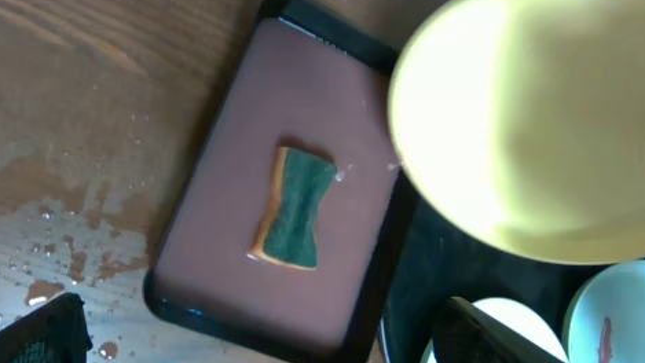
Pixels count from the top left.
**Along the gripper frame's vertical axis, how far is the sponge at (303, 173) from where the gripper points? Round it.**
It's 10 cm down in the gripper's frame.

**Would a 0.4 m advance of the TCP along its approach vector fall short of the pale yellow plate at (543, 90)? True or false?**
False

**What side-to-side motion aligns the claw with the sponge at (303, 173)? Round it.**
It comes to 3 cm right.

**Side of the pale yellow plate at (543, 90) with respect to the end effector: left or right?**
Right.

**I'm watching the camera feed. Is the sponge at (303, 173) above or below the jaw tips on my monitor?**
In the photo, the sponge at (303, 173) is above the jaw tips.

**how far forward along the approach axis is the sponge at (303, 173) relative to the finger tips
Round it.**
Approximately 26 cm.

